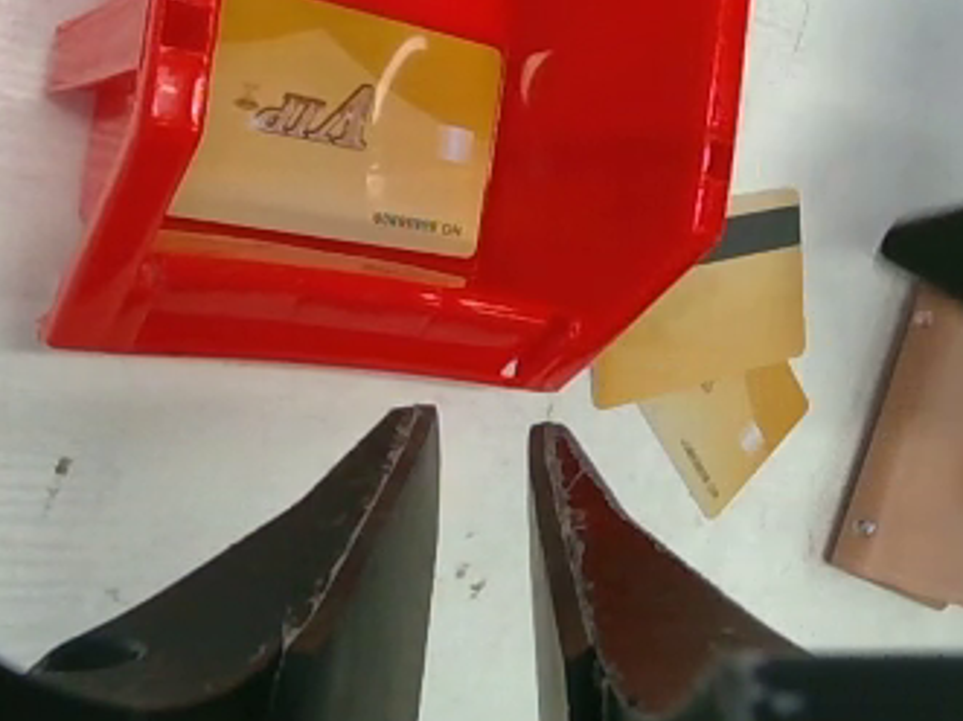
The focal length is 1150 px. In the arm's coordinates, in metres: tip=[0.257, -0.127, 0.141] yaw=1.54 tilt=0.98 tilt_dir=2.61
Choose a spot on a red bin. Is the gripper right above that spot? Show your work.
Red bin: at (618, 10)
Where the gripper would land: (219, 369)
Error right in the picture ≈ 0.088 m
Error up in the picture ≈ 0.078 m
Picture right, in the arm's axes = (cos(yaw), sin(yaw)) = (cos(1.54), sin(1.54)) = (0.031, 1.000)
Picture up, in the arm's axes = (-sin(yaw), cos(yaw)) = (-1.000, 0.031)
Move = error right × picture right + error up × picture up = 0.088 × (0.031, 1.000) + 0.078 × (-1.000, 0.031) = (-0.075, 0.090) m
Goal = tip + move = (0.257, -0.127) + (-0.075, 0.090) = (0.182, -0.037) m
Length of the move = √((-0.075)² + 0.090²) = 0.117 m
Lined up (within 0.02 m)? 0.117 ≥ 0.02, so no
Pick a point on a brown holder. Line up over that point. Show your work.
Brown holder: at (941, 481)
Where the gripper would land: (219, 369)
Error right in the picture ≈ 0.261 m
Error up in the picture ≈ -0.057 m
Picture right, in the arm's axes = (cos(yaw), sin(yaw)) = (cos(1.54), sin(1.54)) = (0.031, 1.000)
Picture up, in the arm's axes = (-sin(yaw), cos(yaw)) = (-1.000, 0.031)
Move = error right × picture right + error up × picture up = 0.261 × (0.031, 1.000) + (-0.057) × (-1.000, 0.031) = (0.065, 0.259) m
Goal = tip + move = (0.257, -0.127) + (0.065, 0.259) = (0.322, 0.132) m
Length of the move = √(0.065² + 0.259²) = 0.267 m
Lined up to begin with (within 0.02 m)? 0.267 ≥ 0.02, so no
